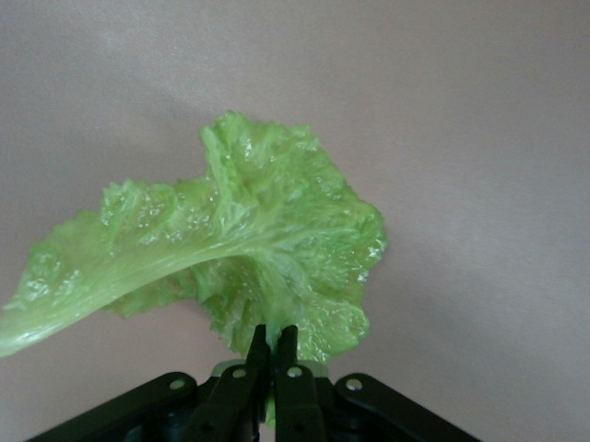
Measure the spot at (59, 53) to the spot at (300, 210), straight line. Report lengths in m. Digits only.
0.162
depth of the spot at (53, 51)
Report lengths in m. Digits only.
0.191
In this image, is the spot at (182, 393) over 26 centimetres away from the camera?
no
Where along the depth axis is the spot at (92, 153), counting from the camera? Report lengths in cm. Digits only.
20.1
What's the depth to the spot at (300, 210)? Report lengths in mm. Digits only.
150
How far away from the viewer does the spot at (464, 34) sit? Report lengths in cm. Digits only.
19.9
